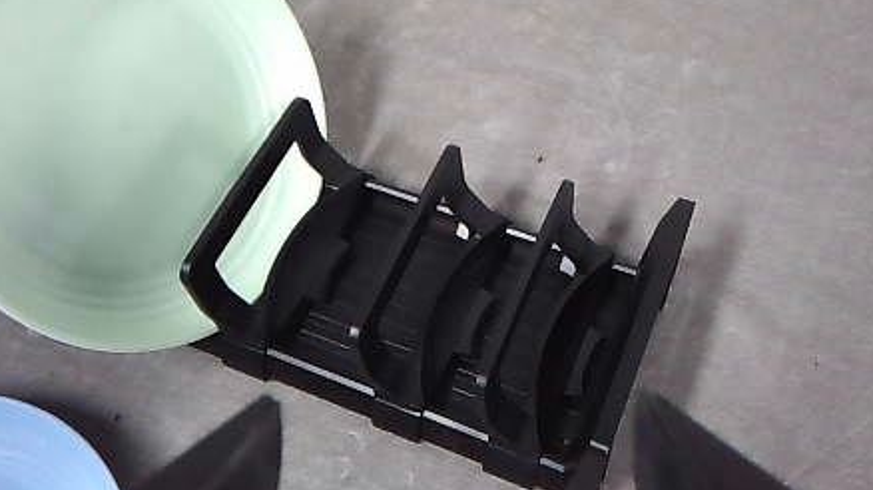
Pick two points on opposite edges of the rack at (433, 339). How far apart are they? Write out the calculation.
Actual size ~ 18.8 cm
Edge pixels: (216, 215), (639, 357)
Size in pixels = sqrt((639 - 216)**2 + (357 - 215)**2) = 446 px
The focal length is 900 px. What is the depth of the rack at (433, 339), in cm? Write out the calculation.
Depth = focal length * actual size / size in pixels = 900 * 18.8 / 446 = 37.9 cm
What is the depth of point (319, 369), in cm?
40.9
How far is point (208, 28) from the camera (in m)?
0.45
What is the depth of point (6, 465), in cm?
39.9
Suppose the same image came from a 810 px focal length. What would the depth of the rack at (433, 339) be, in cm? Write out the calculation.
Depth = focal length * actual size / size in pixels = 810 * 18.8 / 446 = 34.1 cm
